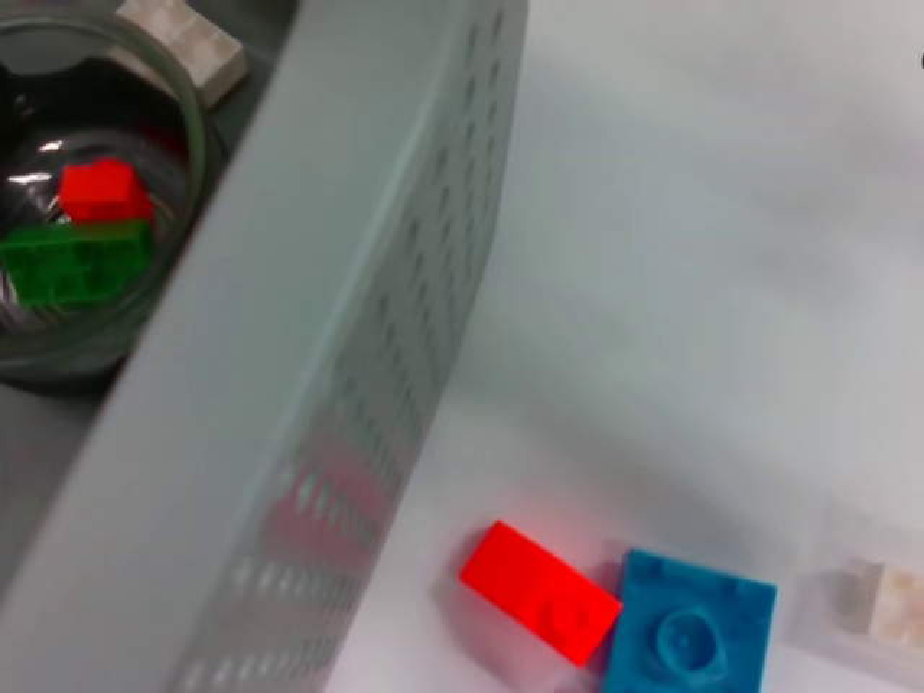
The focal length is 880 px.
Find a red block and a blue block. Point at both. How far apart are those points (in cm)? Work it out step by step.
Red block: at (511, 571), depth ≈ 18.8 cm
Blue block: at (695, 624), depth ≈ 18.9 cm
Offset across the image ≈ 4.1 cm
Depth offset = 18.9 − 18.8 = 0.1 cm
Distance = √(offset across the image² + depth offset²) = √(4.1² + 0.1²) = 4.1 cm
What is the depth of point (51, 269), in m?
0.200
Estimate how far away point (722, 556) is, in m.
0.201
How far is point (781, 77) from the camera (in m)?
0.233
